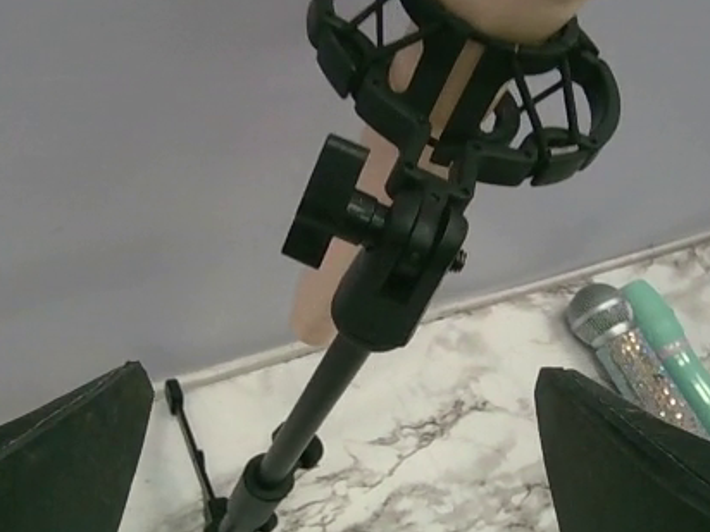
* **the surface at (707, 62) depth (from camera) (inches):** 16.1
* **estimated depth of the surface at (454, 312) (inches):** 21.1
* **more remote of the surface at (433, 329) and the surface at (190, 255):** surface at (433, 329)
